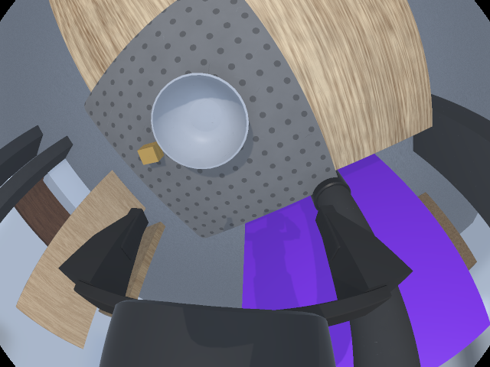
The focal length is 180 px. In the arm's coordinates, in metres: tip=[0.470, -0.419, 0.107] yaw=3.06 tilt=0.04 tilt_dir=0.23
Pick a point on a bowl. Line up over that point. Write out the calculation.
Bowl: pixel (200, 121)
Where the gripper would land: (242, 120)
Gap right in the picture ≈ -0.075 m
Gap up in the picture ≈ -0.006 m
Picture right, in the arm's axes = (cos(yaw), sin(yaw)) = (cos(3.06), sin(3.06)) = (-0.997, 0.082)
Picture up, in the arm's axes = (-sin(yaw), cos(yaw)) = (-0.082, -0.997)
Move = gap right × picture right + gap up × picture up = -0.075 × (-0.997, 0.082) + (-0.006) × (-0.082, -0.997) = (0.075, 0.000) m
New position = tip + move = (0.470, -0.419) + (0.075, 0.000) = (0.545, -0.419) m
Distance to move = √(0.075² + 0.000²) = 0.075 m
Lined up to begin with (within 0.02 m)? 0.075 ≥ 0.02, so no
